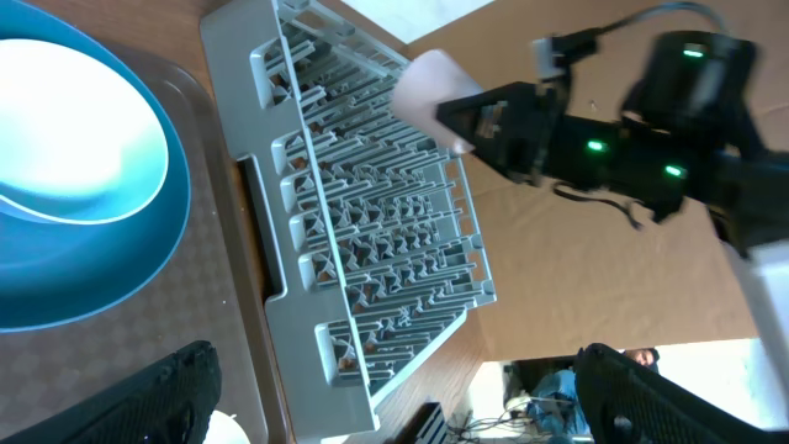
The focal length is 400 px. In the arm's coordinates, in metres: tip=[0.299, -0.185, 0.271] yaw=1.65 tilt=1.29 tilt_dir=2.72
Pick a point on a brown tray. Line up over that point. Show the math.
Brown tray: pixel (64, 361)
Spot straight below the gripper: left of the picture
Error right in the picture ~ 0.038 m
Error up in the picture ~ 0.035 m
Picture right, in the arm's axes = (cos(yaw), sin(yaw)) = (cos(1.65), sin(1.65)) = (-0.079, 0.997)
Picture up, in the arm's axes = (-sin(yaw), cos(yaw)) = (-0.997, -0.079)
Move = error right * picture right + error up * picture up = 0.038 * (-0.079, 0.997) + 0.035 * (-0.997, -0.079) = (-0.038, 0.035) m
Target = tip + move = (0.299, -0.185) + (-0.038, 0.035) = (0.261, -0.150) m
Distance to move = sqrt((-0.038)**2 + 0.035**2) = 0.052 m
Lined up already (within 0.02 m)? 0.052 >= 0.02, so no
